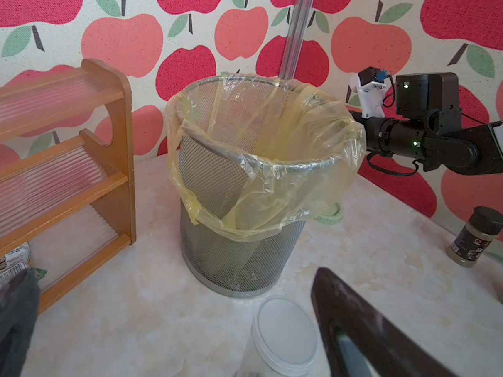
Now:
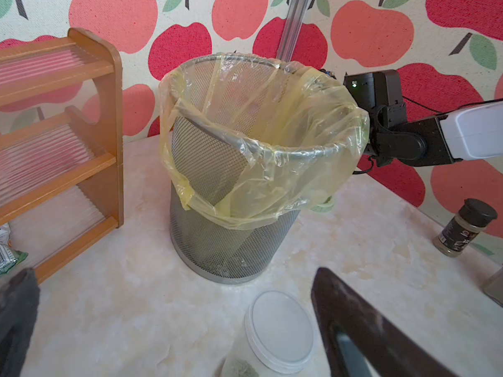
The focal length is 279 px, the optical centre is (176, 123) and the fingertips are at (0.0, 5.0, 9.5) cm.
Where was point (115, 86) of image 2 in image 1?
[125, 110]
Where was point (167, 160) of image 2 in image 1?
[175, 177]
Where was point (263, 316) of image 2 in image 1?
[268, 322]
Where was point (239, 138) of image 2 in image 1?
[240, 154]
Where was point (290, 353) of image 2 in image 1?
[295, 356]
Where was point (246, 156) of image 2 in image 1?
[247, 171]
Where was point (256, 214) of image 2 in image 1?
[260, 225]
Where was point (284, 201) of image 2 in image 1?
[286, 213]
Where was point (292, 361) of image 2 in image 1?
[297, 363]
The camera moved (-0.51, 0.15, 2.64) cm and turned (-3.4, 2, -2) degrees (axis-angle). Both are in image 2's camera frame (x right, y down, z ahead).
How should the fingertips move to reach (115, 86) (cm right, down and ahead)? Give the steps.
In image 1: (125, 110)
Lens distortion: small
Corrected for the turn = (125, 110) rotated by (3.4, -2, 2) degrees = (115, 91)
Disparity in y = 91 - 86 = 5 px, too small to triangulate
Depth ≈ 33.7 cm
Right of the camera ≈ -7.4 cm
Down from the camera ≈ -4.2 cm
Offset = (right, down, depth) - fingertips = (-7.4, -4.2, 33.7) - (0.0, 5.0, 9.5) = (-7.4, -9.2, 24.2) cm
Between the fingers? no
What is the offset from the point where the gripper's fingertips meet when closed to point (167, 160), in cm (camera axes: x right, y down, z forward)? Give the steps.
In image 1: (175, 177)
Lens distortion: small
Corrected for the turn = (175, 177) rotated by (3.4, -2, 2) degrees = (164, 160)
Disparity in x = 164 - 167 = -3 px, too small to triangulate
Depth ≈ 34.4 cm
Right of the camera ≈ -1.1 cm
Down from the camera ≈ 4.3 cm
Offset = (right, down, depth) - fingertips = (-1.1, 4.3, 34.4) - (0.0, 5.0, 9.5) = (-1.1, -0.7, 24.9) cm
Between the fingers? no
